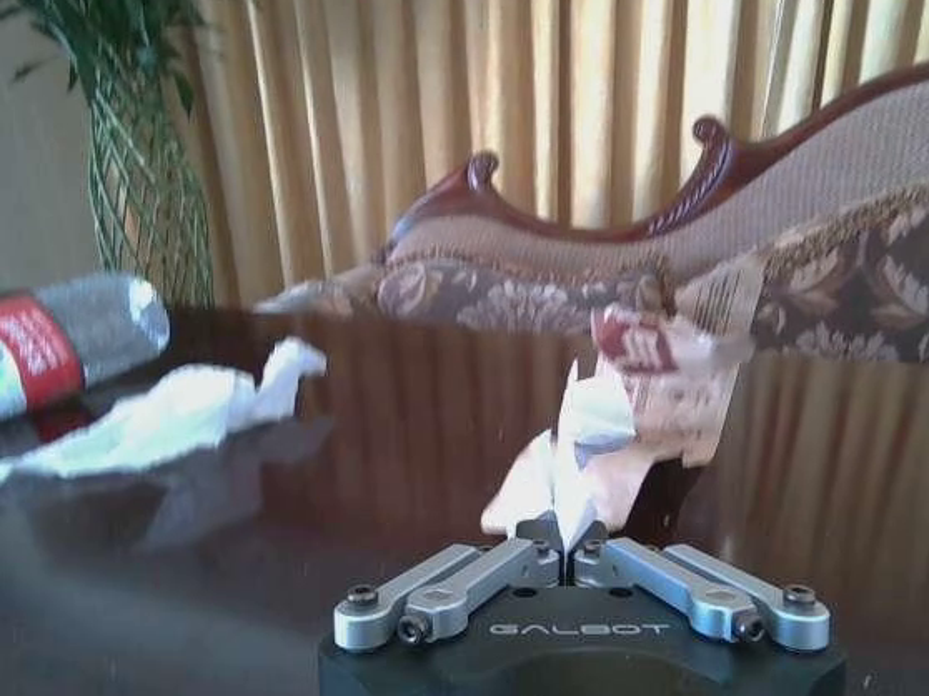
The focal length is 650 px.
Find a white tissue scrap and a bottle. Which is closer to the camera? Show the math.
White tissue scrap: at (197, 405), depth: about 32.3 cm
Bottle: at (79, 333), depth: about 39.2 cm
Compare the depths: 32.3 < 39.2
Closer to the camera: white tissue scrap
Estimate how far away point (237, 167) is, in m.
2.487
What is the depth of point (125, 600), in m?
0.237
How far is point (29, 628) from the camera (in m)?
0.226
